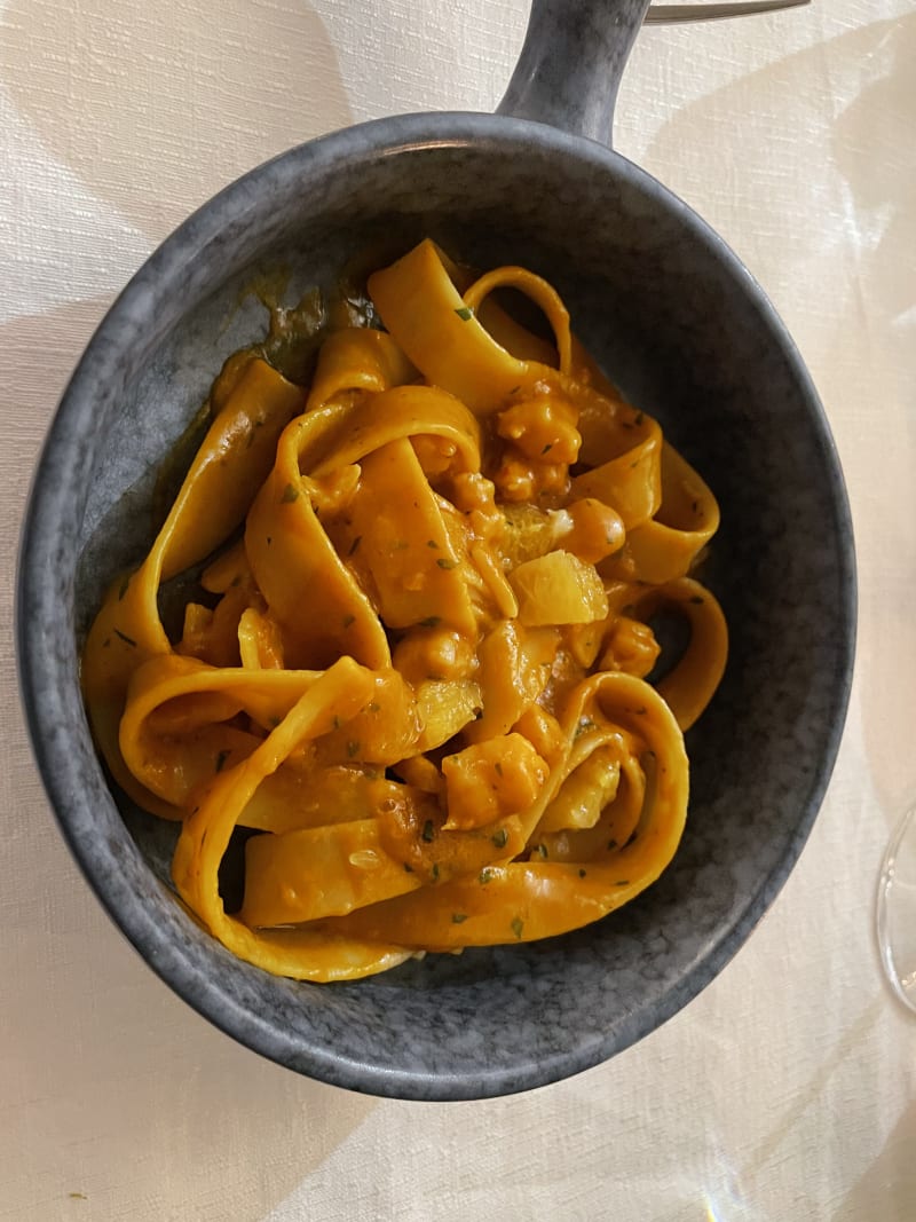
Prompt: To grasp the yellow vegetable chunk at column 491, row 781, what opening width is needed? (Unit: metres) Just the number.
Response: 0.020

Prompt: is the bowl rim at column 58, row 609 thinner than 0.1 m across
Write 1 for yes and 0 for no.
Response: 0

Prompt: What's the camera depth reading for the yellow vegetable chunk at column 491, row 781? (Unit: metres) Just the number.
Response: 0.339

